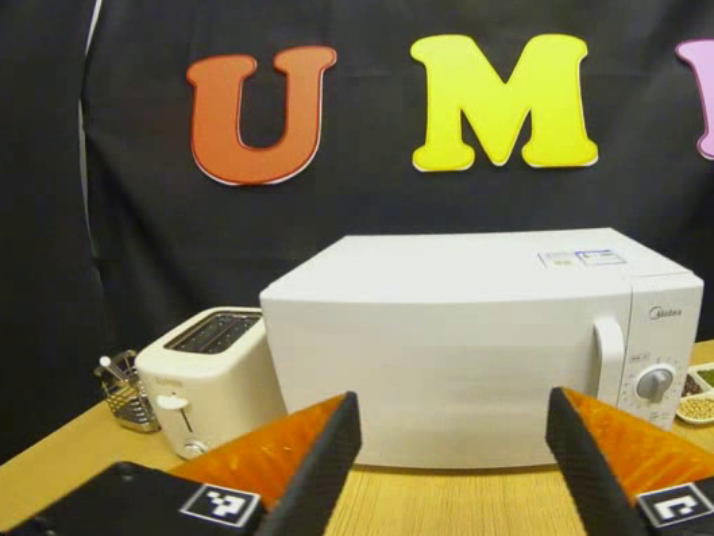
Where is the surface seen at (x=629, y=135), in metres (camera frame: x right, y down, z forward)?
(0.478, -0.261, 0.620)

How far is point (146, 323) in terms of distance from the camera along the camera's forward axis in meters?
0.904

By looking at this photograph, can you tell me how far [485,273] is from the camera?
37.9 centimetres

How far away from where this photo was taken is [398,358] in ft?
1.160

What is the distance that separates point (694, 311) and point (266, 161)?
71.9cm

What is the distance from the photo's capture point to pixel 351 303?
351 millimetres

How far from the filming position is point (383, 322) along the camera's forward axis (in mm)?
347

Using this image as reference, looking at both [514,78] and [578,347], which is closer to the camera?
[578,347]

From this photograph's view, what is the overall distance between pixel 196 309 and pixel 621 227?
2.819 feet

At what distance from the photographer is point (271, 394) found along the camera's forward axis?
491mm

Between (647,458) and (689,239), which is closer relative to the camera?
(647,458)

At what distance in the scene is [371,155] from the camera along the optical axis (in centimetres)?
74.1

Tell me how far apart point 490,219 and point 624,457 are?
2.244 feet

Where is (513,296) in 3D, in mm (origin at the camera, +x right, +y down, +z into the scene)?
(118, 27, 315)

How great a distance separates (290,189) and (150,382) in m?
0.486

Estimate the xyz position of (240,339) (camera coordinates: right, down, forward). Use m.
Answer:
(-0.131, 0.091, 0.467)

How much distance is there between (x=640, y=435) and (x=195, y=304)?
0.892 m

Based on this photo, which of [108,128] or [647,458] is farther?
[108,128]

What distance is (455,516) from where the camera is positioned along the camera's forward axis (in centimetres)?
33.5

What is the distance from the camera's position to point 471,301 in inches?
12.76

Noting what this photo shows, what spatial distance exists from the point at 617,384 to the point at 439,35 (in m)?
0.704

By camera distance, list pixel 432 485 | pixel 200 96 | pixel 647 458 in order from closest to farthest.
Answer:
pixel 647 458, pixel 432 485, pixel 200 96

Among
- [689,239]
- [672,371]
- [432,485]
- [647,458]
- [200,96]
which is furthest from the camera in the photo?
[200,96]
